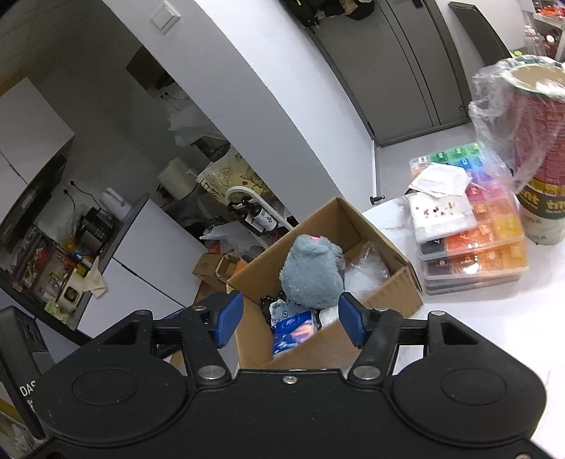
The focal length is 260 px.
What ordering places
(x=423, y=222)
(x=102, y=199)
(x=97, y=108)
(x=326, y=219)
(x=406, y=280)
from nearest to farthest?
(x=406, y=280)
(x=423, y=222)
(x=326, y=219)
(x=102, y=199)
(x=97, y=108)

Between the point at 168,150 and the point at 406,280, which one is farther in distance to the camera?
the point at 168,150

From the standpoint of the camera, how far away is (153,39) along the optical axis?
0.588m

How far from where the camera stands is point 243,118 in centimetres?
80.8

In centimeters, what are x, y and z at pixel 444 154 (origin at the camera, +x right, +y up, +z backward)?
(23.3, 11.9, -33.5)

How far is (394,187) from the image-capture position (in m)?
1.438

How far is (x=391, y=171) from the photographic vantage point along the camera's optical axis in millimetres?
1541

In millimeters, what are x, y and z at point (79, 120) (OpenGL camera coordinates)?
(-1754, 942, -1513)

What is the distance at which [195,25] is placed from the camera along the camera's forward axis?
0.559m

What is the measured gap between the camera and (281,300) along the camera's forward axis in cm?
37.8

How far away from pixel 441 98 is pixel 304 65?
96.9cm

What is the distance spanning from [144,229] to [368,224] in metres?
1.586

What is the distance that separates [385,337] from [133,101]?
2.254m

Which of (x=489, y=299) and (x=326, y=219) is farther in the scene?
(x=326, y=219)

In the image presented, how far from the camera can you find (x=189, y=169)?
173.0 cm

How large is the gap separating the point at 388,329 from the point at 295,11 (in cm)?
153.2

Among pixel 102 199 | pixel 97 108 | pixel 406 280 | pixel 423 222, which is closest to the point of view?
pixel 406 280

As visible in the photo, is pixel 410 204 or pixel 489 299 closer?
pixel 489 299

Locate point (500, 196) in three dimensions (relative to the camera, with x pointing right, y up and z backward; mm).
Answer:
(251, 44, -239)

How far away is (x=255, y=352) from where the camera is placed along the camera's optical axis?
0.966 feet

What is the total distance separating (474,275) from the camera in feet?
0.769

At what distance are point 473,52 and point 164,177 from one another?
7.257 feet
